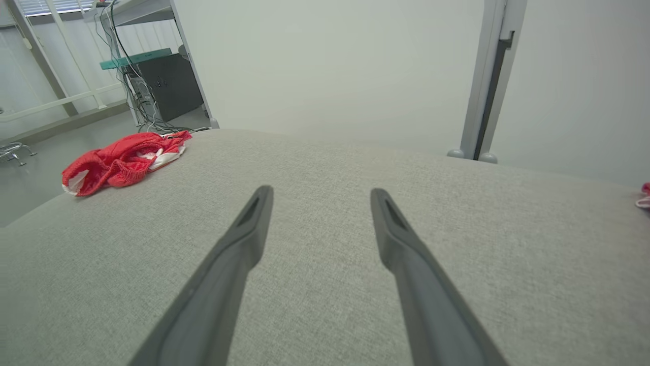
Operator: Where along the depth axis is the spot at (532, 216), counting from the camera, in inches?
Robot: It's roughly 9.0 in from the lens.
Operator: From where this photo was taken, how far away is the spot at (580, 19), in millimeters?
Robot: Depth: 384 mm.
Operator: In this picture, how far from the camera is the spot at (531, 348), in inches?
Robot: It's 5.5 in away.
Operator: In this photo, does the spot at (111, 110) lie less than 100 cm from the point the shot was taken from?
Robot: no
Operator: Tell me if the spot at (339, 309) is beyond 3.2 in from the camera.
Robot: yes
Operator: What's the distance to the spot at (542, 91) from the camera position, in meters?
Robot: About 0.461 m from the camera.
